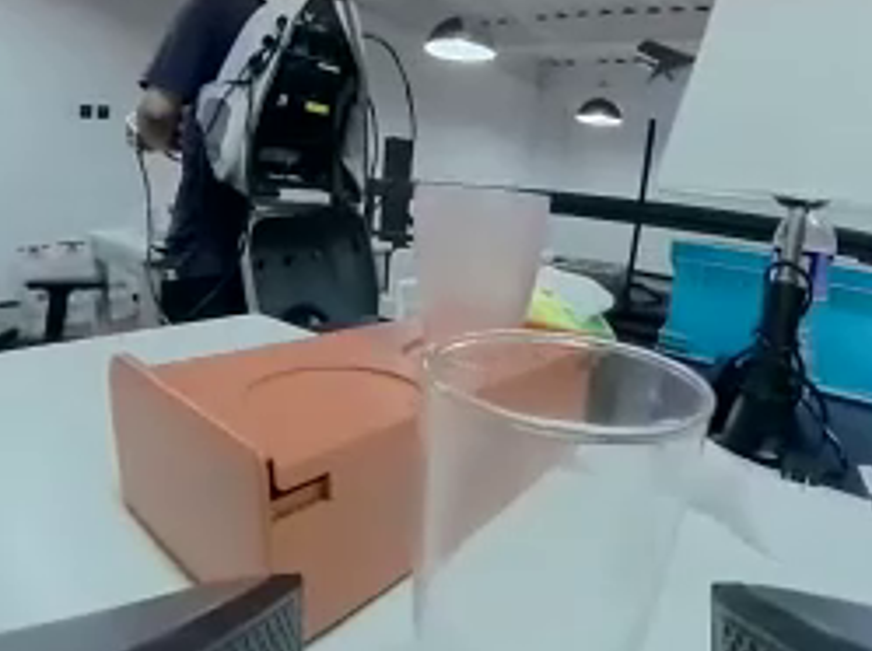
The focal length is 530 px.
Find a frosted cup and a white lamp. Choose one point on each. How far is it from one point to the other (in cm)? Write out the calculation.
Frosted cup: pixel (478, 239), depth ~ 26.4 cm
White lamp: pixel (807, 103), depth ~ 28.7 cm
Gap in the image plane ~ 22.3 cm
Depth gap = 28.7 - 26.4 = 2.3 cm
Distance = sqrt(gap in the image plane**2 + depth gap**2) = sqrt(22.3**2 + 2.3**2) = 22.4 cm
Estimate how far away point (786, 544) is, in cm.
26.1
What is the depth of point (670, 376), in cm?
11.5
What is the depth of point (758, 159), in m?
0.304
